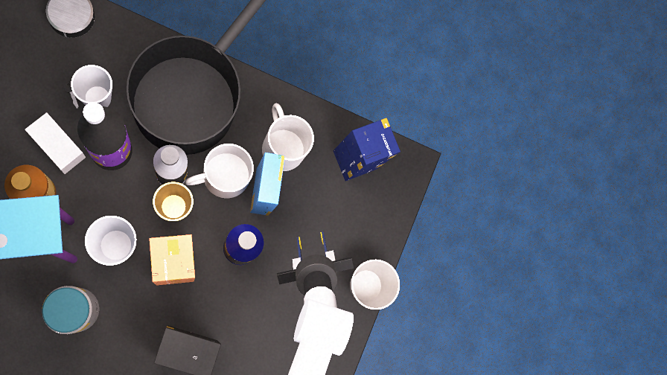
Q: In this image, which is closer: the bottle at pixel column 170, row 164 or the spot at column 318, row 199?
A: The bottle at pixel column 170, row 164
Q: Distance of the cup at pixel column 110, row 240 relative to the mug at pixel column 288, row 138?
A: 39 centimeters
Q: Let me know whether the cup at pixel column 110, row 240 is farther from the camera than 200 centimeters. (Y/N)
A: N
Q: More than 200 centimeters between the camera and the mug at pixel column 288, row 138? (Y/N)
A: N
